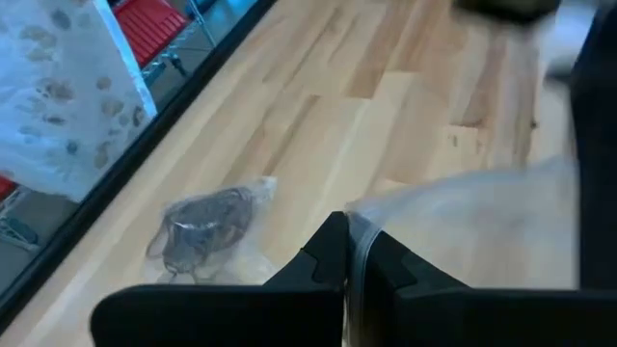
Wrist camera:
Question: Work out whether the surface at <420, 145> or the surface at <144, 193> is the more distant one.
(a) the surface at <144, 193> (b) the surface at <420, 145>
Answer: (a) the surface at <144, 193>

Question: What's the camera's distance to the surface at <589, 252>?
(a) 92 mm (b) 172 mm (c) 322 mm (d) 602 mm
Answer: (a) 92 mm

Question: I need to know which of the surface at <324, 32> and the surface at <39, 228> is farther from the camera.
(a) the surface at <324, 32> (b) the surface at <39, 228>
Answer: (b) the surface at <39, 228>

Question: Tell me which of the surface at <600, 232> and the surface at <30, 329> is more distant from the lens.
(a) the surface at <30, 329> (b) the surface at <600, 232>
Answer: (a) the surface at <30, 329>

